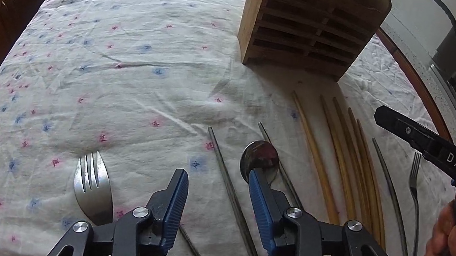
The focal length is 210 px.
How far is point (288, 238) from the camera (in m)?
0.070
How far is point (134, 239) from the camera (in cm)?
6.2
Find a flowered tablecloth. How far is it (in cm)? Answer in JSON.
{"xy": [109, 52], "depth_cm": 19.8}
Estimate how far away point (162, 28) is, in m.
0.234
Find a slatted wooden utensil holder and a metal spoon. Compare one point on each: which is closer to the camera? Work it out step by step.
Slatted wooden utensil holder: pixel (307, 35), depth ≈ 19.1 cm
Metal spoon: pixel (260, 160), depth ≈ 14.7 cm
Depths: 14.7 < 19.1
Answer: metal spoon
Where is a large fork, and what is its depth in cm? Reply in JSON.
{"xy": [93, 190], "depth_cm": 11.5}
